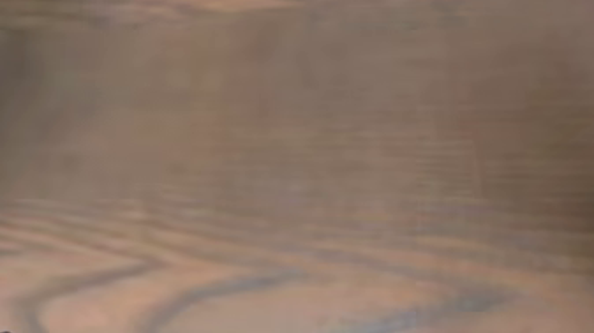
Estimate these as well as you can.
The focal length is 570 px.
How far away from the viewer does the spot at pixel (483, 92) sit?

309 mm

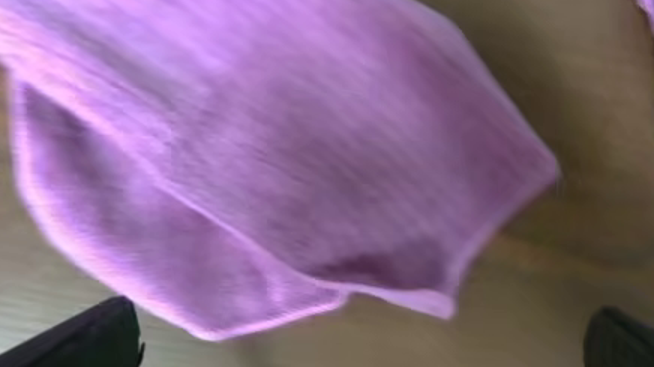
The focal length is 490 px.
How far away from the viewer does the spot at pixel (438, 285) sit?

244 mm

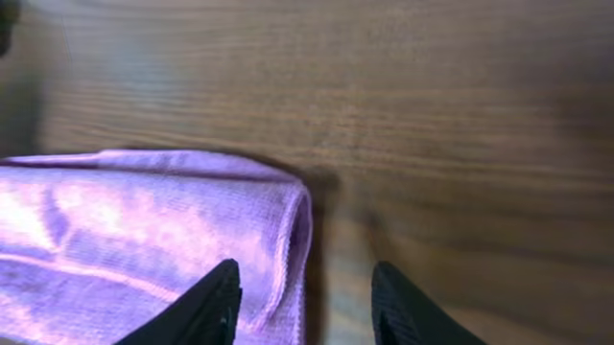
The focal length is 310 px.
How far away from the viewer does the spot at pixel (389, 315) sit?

78 mm

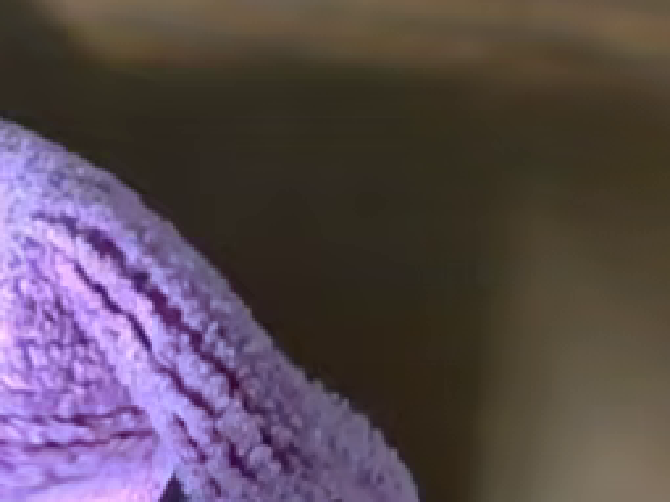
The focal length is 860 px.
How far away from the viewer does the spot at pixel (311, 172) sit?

255 mm

